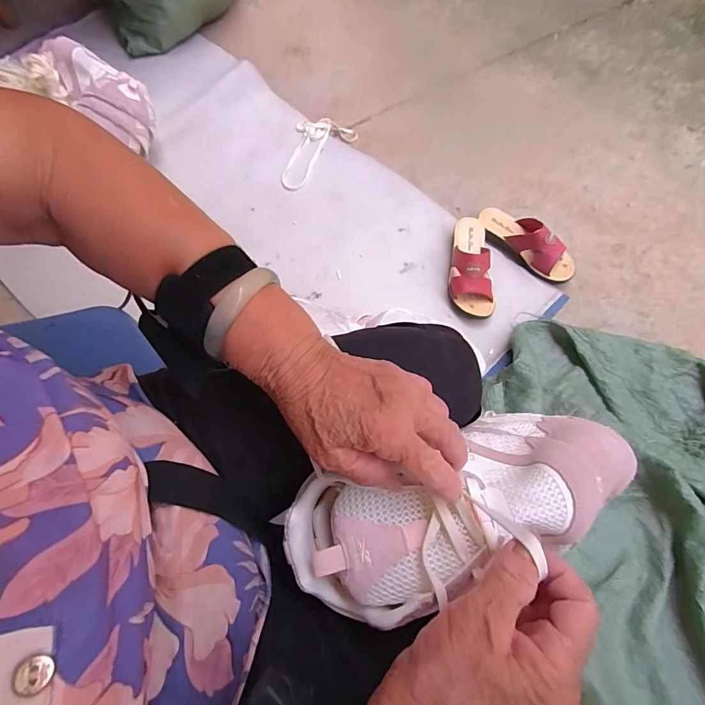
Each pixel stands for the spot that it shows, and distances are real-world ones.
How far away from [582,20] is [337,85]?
759 mm

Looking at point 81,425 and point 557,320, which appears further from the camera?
point 557,320

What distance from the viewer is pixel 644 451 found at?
674 mm

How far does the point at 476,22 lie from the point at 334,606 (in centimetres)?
150.8

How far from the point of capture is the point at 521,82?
1100mm

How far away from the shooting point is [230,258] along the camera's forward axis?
9.94 inches

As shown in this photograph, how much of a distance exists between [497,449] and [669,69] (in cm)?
138.4

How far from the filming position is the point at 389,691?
0.19 m

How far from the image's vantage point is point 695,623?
594 millimetres

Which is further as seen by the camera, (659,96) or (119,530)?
(659,96)

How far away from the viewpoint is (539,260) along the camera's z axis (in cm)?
84.4

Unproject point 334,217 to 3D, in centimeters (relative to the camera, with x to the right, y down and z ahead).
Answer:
(-4.1, -30.5, 92.6)

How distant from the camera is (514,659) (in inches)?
7.41

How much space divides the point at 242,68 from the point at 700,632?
149.8cm

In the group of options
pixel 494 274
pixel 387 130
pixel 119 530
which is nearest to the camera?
pixel 119 530

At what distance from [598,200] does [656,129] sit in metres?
0.29

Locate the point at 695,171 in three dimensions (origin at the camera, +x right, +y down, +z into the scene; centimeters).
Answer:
(81.9, -43.2, 98.0)

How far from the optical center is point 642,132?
1008mm

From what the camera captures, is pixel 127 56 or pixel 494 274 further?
pixel 127 56

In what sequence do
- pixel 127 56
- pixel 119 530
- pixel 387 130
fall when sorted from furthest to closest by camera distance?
pixel 127 56 > pixel 387 130 > pixel 119 530

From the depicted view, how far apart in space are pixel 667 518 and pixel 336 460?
709 millimetres

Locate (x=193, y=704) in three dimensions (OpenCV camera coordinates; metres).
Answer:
(-0.091, 0.201, 0.235)

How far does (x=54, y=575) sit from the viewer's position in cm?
16.5
